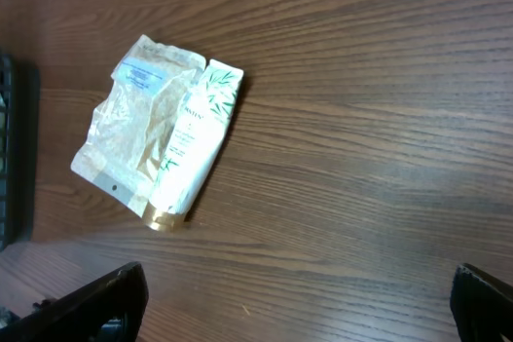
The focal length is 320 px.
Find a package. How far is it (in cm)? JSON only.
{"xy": [160, 69], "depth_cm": 40.5}
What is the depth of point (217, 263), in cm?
39.2
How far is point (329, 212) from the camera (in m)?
0.330
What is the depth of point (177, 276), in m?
0.419
